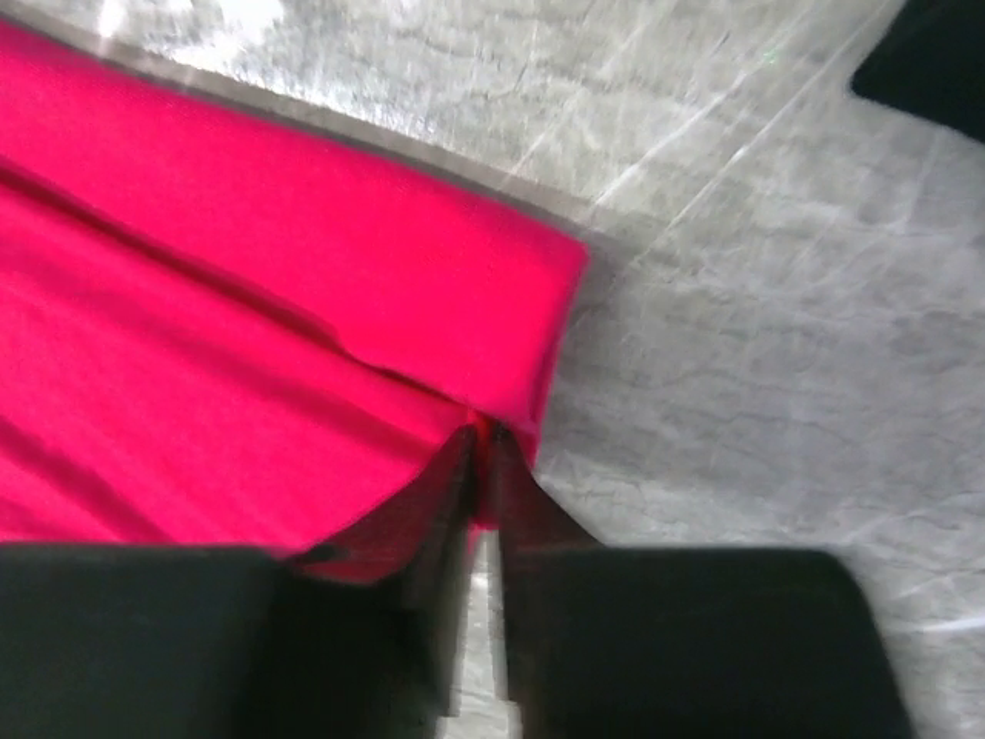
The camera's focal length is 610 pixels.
Along the approach direction, how far must the gripper still advance to reach the red cloth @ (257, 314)? Round it.
1 inch
What's the horizontal offset of the red cloth from the tool tip in this view? Round it.
2 inches to the left
